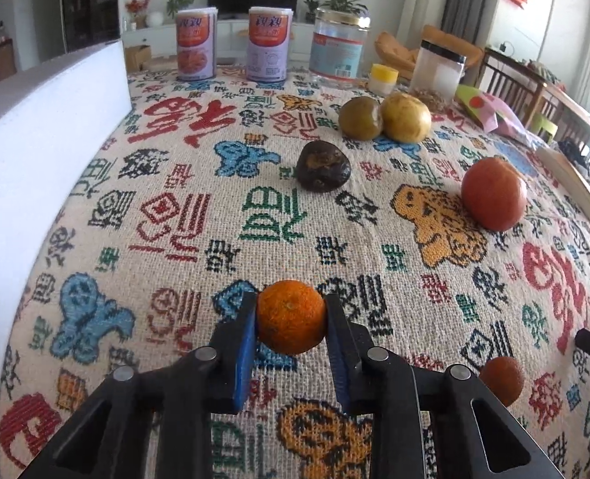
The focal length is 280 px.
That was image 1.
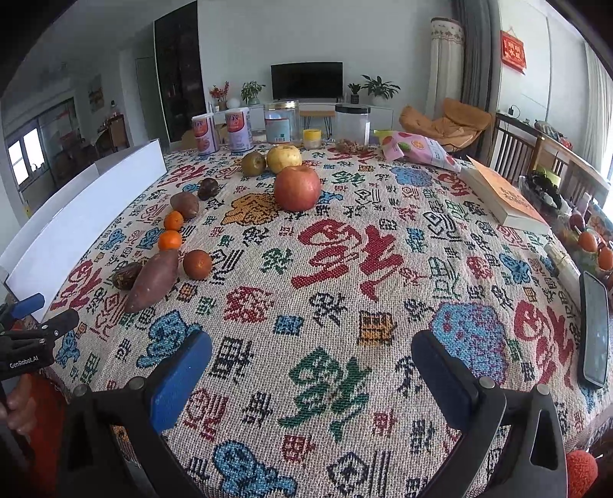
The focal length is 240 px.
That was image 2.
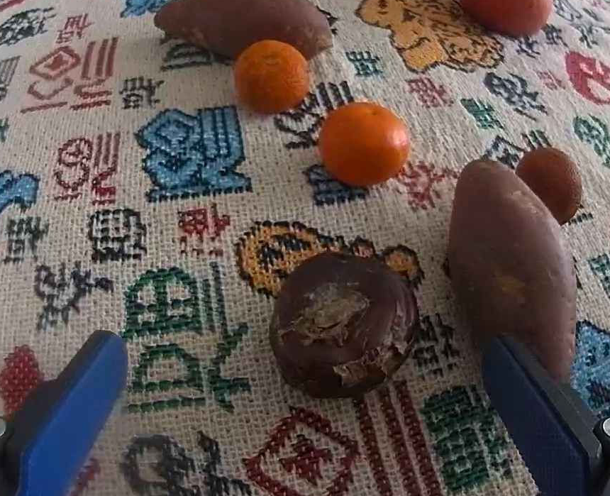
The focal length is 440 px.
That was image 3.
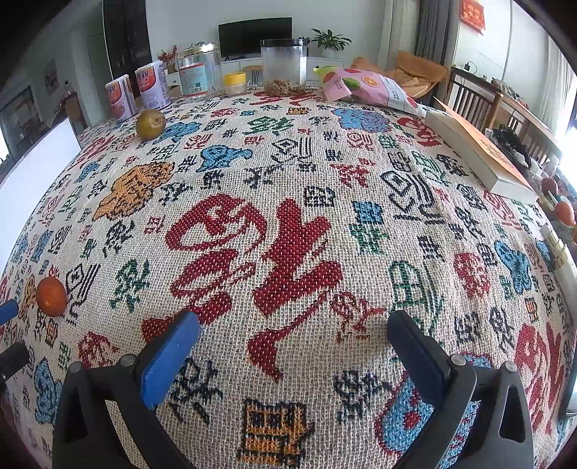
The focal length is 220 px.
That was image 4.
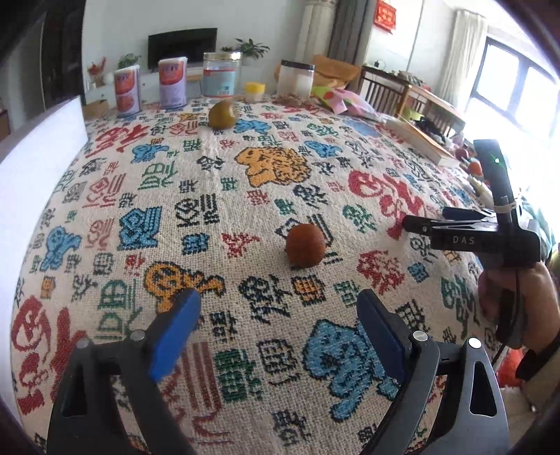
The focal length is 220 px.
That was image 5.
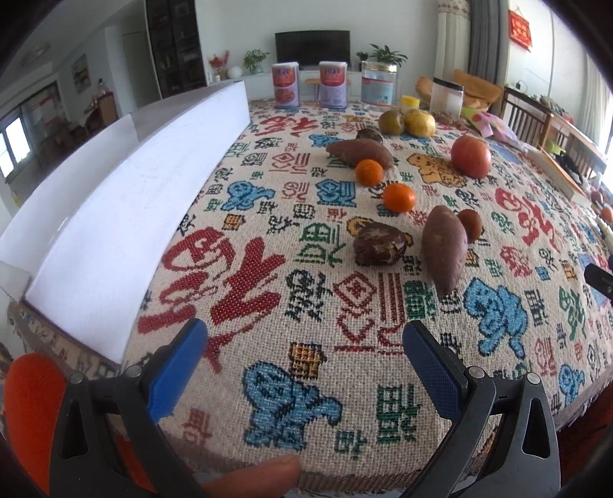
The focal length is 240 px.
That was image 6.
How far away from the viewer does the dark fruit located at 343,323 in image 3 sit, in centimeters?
10.8 cm
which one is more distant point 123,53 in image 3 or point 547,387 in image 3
point 123,53 in image 3
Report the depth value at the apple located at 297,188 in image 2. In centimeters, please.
28.7 cm
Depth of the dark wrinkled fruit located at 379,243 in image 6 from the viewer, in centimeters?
15.8 cm
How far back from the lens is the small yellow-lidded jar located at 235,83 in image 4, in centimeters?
32.4 cm
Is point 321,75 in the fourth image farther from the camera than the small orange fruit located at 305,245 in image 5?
yes
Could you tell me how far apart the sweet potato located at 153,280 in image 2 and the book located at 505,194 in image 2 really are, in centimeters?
54.4 cm
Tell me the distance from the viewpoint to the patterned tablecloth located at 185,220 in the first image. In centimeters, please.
17.5 cm
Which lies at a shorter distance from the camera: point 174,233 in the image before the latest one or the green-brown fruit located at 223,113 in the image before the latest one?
point 174,233 in the image before the latest one
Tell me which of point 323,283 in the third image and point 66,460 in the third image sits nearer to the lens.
point 66,460 in the third image
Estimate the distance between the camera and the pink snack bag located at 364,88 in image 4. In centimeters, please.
28.0 cm
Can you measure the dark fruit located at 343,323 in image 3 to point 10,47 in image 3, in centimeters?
24.5 cm
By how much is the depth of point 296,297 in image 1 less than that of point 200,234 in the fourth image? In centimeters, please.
4.3 cm
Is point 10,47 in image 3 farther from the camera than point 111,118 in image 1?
no
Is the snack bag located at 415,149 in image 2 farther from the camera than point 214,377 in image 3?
yes
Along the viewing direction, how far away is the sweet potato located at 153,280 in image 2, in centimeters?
19.3 cm
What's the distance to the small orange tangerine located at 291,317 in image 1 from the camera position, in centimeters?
9.4 cm
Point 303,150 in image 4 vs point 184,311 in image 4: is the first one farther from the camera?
yes
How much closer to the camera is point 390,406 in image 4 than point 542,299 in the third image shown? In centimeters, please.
2.8 cm
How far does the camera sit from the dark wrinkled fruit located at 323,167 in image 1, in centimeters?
19.3 cm
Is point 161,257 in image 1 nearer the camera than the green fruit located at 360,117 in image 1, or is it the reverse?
point 161,257 in image 1
